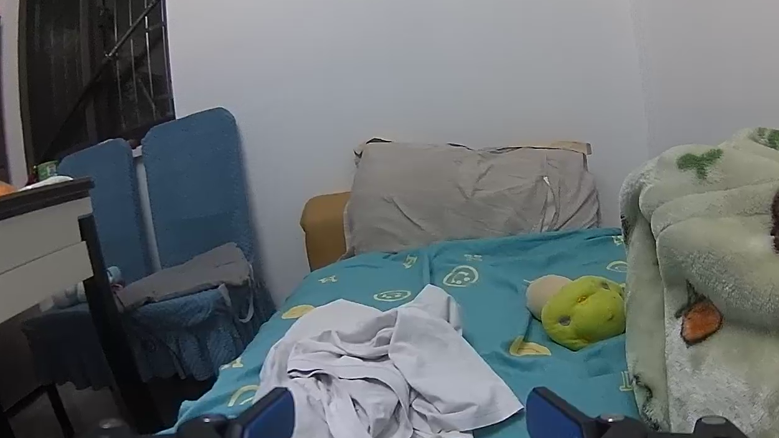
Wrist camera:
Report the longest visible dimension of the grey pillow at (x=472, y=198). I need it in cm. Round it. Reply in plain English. Maybe 68 centimeters.
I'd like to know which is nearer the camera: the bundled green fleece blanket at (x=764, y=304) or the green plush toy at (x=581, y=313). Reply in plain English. The bundled green fleece blanket is in front.
